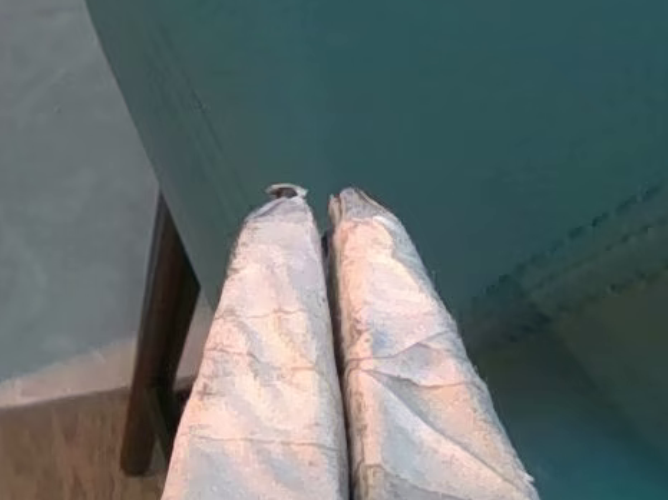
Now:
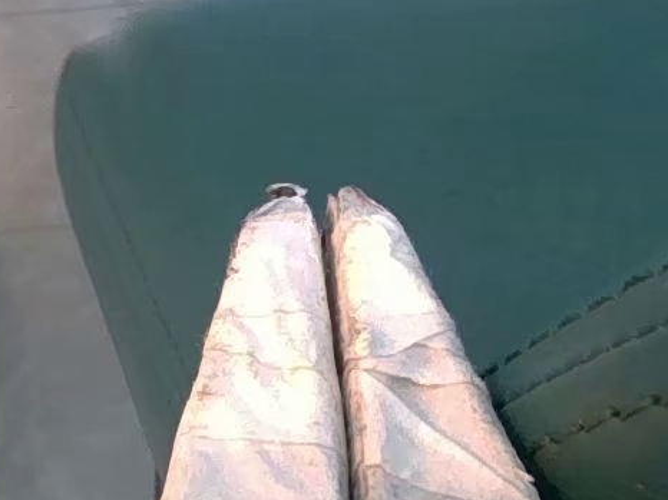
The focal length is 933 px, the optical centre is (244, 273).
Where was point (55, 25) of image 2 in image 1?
out of view
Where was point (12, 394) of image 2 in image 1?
out of view
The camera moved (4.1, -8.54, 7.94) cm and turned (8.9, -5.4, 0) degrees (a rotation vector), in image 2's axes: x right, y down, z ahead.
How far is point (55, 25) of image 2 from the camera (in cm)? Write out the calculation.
In image 1: out of view, so can't triangulate
Depth by eye ≈ 164.4 cm
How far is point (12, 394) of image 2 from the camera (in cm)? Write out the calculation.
In image 1: out of view, so can't triangulate
Depth by eye ≈ 104.5 cm
